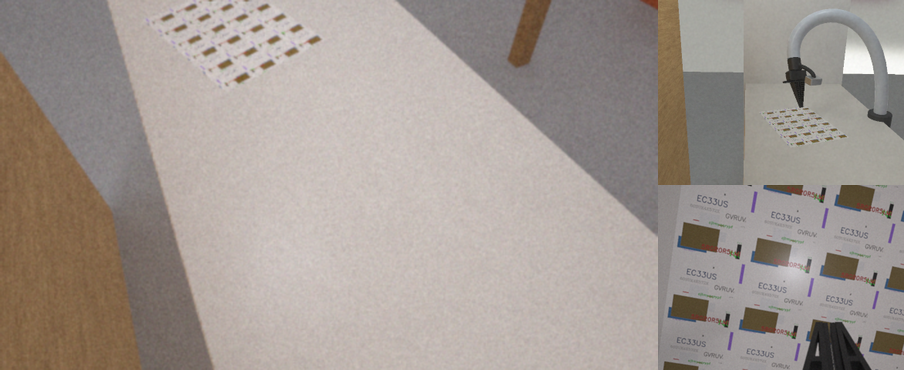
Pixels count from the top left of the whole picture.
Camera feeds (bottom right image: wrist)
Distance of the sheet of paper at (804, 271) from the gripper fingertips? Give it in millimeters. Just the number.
65
